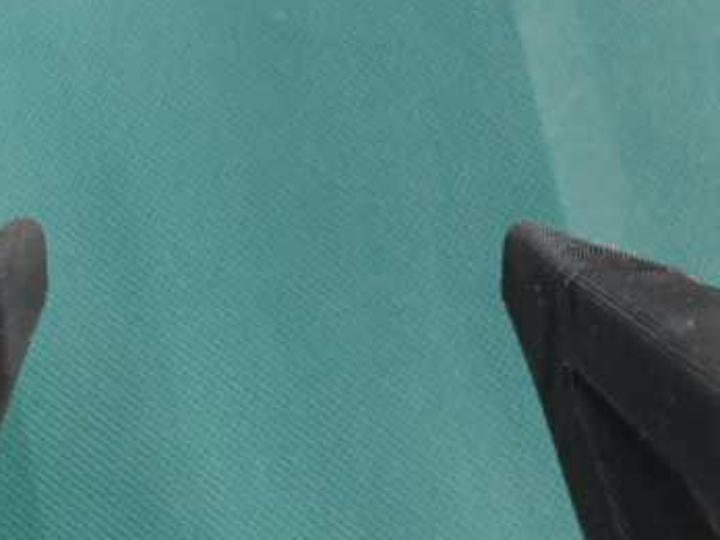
From where this photo was taken, how far away is the spot at x=692, y=168? Roughly is fine. Reply in plain English. -> The spot at x=692, y=168 has a depth from the camera of 10 inches.
Using depth, how far is the spot at x=692, y=168 from the spot at x=460, y=58? Roughly is fine. Reply in plain English. -> The straight-line distance between the spot at x=692, y=168 and the spot at x=460, y=58 is 2 inches.
Would the spot at x=160, y=92 be more than 20 inches from the camera in this shot? Answer yes or no. -> no
Estimate the distance that separates the spot at x=385, y=183 and the spot at x=160, y=92. Roughly is fine. Reply in plain English. -> The estimated distance from the spot at x=160, y=92 to the spot at x=385, y=183 is 2 inches.
So how far away from us is the spot at x=205, y=536 in this picture? Roughly is fine. Reply in plain English. -> In this image, the depth of the spot at x=205, y=536 is roughly 9 inches.
Is the spot at x=460, y=58 more distant from the camera than 15 inches? Answer yes or no. -> no
What's the distance from my viewpoint to the spot at x=385, y=183? Roughly is fine. Reply in plain English. -> The spot at x=385, y=183 lies at roughly 10 inches from the camera.
